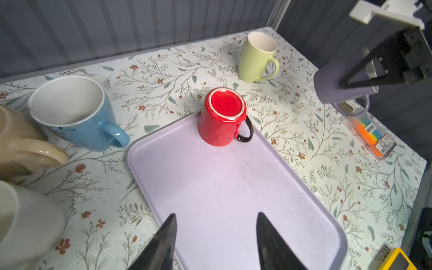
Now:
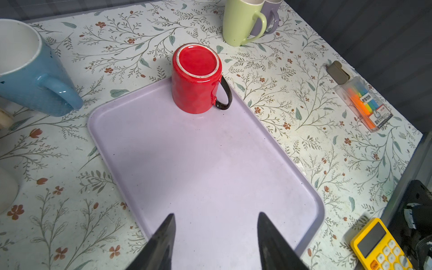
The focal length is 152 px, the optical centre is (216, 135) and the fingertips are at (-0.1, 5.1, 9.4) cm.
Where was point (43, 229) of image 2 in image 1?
[88, 264]
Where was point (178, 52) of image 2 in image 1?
[209, 96]
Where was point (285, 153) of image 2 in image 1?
[303, 183]
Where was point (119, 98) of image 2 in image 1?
[153, 134]
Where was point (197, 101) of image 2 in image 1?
[223, 136]
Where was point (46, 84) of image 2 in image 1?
[104, 128]
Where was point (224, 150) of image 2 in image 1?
[247, 181]
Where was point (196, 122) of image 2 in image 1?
[220, 154]
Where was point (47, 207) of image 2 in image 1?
[91, 241]
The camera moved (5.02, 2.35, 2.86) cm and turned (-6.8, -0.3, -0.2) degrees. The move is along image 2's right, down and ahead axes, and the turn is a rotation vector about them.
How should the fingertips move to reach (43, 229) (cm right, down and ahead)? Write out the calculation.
Same point in image 1: (88, 264)
Lens distortion: small
Corrected for the turn = (88, 264) rotated by (6.8, 0.3, 0.2) degrees = (100, 235)
Disparity in x = 100 - 43 = 57 px
Pixels from centre = 100 - 216 = -116 px
Depth = (focal length * move right - pixels from centre * move ahead) / disparity = (152 * 5.02 - (-116) * 2.86) / 57 = (763.04 - (-331.76)) / 57 = 1094.8 / 57 = 19.2 cm
Right of the camera ≈ -21.9 cm
Down from the camera ≈ 11.2 cm
From the fingertips = (right, down, depth) - fingertips = (-21.9, 11.2, 19.2) - (-0.1, 5.1, 9.4) = (-21.8, 6.1, 9.8) cm
Between the fingers? no
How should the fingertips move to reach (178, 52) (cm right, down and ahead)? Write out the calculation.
Same point in image 1: (209, 96)
Lens distortion: small
Corrected for the turn = (209, 96) rotated by (6.8, 0.3, 0.2) degrees = (210, 76)
Disparity in x = 210 - 178 = 32 px
Pixels from centre = 210 - 216 = -6 px
Depth = (focal length * move right - pixels from centre * move ahead) / disparity = (152 * 5.02 - (-6) * 2.86) / 32 = (763.04 - (-17.16)) / 32 = 780.2 / 32 = 24.4 cm
Right of the camera ≈ -6.2 cm
Down from the camera ≈ -12.4 cm
From the fingertips = (right, down, depth) - fingertips = (-6.2, -12.4, 24.4) - (-0.1, 5.1, 9.4) = (-6.1, -17.5, 15.0) cm
Between the fingers? no
